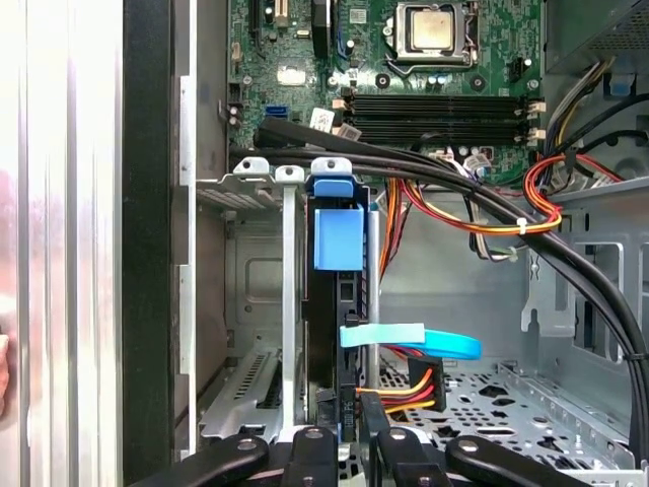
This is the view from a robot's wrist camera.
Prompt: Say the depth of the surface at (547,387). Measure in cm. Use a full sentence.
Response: In this image, the depth of the surface at (547,387) is roughly 28.9 cm.

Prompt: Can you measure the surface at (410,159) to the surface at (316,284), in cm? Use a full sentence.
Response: Taking depth into account, the surface at (410,159) and the surface at (316,284) are 11.8 cm apart.

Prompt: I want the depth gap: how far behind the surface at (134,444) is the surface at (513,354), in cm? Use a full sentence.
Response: The additional distance from the camera to the surface at (513,354), beyond the surface at (134,444), is 17.4 cm.

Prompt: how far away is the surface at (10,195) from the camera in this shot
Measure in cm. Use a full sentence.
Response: The surface at (10,195) lies at roughly 32.4 cm from the camera.

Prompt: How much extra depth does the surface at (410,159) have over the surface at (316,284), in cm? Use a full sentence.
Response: The surface at (410,159) is farther from the camera than the surface at (316,284) by 7.5 cm.

